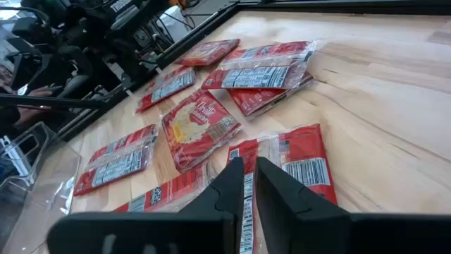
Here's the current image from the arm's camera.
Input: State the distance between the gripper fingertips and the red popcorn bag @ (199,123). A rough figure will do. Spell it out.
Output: twenty-four centimetres
